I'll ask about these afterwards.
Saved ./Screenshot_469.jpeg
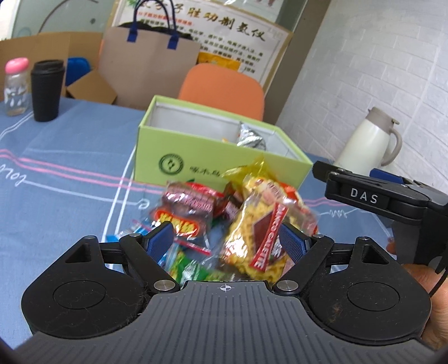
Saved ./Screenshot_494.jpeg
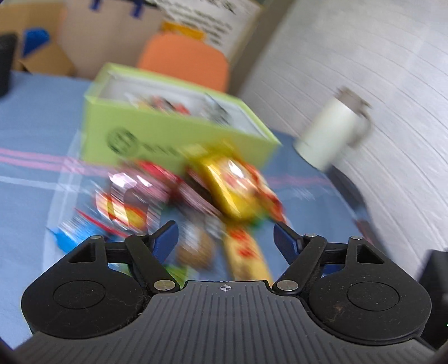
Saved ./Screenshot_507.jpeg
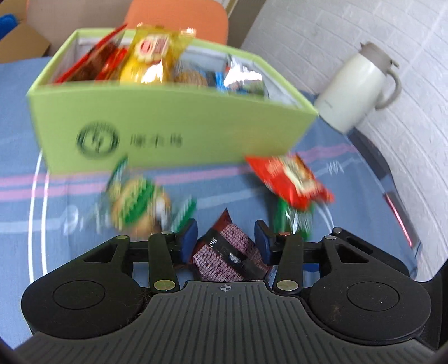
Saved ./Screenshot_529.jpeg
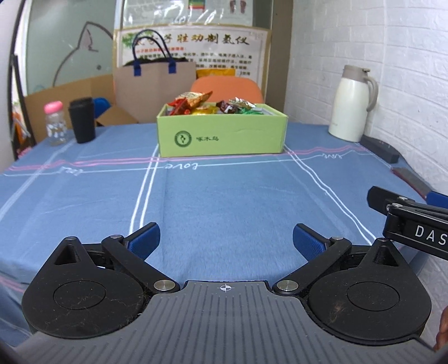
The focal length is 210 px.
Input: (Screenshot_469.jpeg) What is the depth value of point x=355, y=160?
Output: Looks like 0.545 m.
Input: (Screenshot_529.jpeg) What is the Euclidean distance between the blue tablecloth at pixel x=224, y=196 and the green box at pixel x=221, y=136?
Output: About 0.154 m, straight-line.
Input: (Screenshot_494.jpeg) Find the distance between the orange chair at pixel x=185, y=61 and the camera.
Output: About 0.677 m from the camera.
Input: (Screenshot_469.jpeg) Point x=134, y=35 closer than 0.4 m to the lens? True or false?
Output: False.
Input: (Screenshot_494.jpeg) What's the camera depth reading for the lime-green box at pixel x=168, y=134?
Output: Close to 0.249 m.
